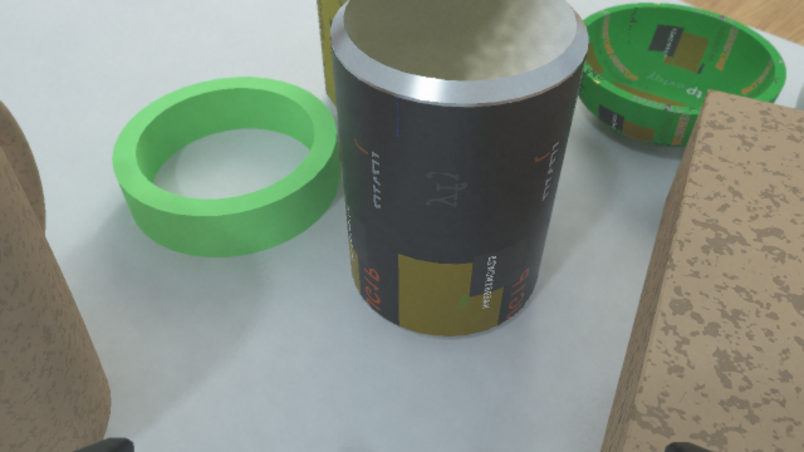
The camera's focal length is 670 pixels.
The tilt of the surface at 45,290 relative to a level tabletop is 87°.
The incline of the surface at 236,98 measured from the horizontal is 90°.
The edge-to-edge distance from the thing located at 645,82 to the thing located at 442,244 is 6 cm.
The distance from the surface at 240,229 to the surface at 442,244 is 10 cm.
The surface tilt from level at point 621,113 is 80°.
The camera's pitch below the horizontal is 46°.
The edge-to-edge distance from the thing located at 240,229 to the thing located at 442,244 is 2 cm.
